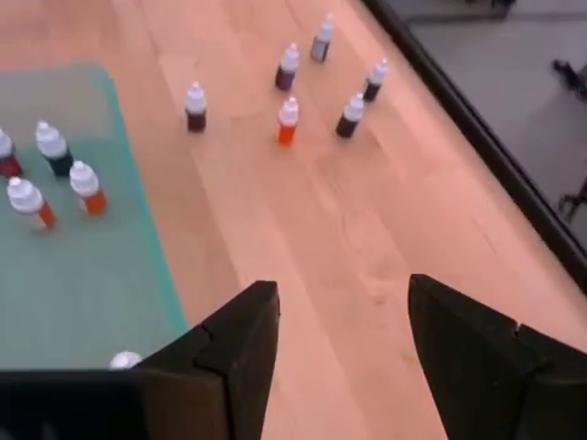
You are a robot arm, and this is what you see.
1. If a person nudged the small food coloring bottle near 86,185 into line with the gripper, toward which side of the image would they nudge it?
right
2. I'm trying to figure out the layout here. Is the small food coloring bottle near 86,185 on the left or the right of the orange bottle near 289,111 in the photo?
left
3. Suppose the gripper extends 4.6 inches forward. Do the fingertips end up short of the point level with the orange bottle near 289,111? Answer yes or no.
yes
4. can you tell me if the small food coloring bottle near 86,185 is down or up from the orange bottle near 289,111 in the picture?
down
